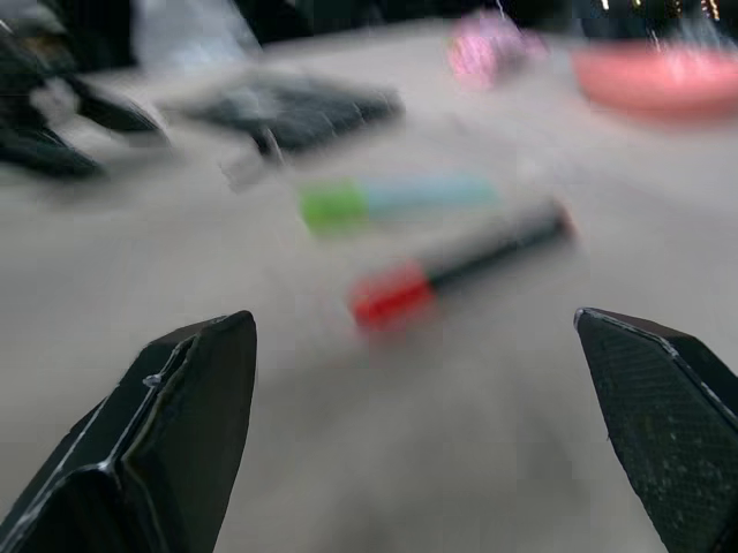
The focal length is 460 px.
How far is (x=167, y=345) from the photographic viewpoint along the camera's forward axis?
0.235ft

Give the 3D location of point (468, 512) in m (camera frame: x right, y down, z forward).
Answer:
(0.025, 0.057, 0.110)

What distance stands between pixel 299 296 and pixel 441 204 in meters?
0.105

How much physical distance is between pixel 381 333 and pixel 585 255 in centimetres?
10.7

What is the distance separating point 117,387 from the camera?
0.206 ft

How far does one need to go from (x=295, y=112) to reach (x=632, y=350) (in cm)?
38.3

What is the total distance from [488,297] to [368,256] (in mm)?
62

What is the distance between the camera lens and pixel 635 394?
3.07 inches

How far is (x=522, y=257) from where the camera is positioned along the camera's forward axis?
21.0cm

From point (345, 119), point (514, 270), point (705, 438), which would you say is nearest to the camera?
point (705, 438)

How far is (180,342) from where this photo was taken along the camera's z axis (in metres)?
0.073

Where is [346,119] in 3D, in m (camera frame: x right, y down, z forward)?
(-0.015, -0.137, 0.383)

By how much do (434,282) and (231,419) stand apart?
13.2 centimetres

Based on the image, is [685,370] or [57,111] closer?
[685,370]

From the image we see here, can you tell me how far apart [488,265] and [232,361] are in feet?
0.489

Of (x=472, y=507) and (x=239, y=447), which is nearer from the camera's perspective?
(x=239, y=447)

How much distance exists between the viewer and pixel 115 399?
0.201 ft

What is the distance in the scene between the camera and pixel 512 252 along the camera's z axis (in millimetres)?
213

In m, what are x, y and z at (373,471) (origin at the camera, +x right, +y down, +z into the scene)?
(0.002, 0.051, 0.120)

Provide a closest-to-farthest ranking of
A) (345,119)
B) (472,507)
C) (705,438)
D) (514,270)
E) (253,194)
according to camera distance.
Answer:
1. (705,438)
2. (472,507)
3. (514,270)
4. (253,194)
5. (345,119)

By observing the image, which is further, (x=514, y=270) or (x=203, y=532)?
(x=514, y=270)

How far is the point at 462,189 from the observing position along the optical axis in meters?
0.270

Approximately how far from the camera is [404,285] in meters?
0.195
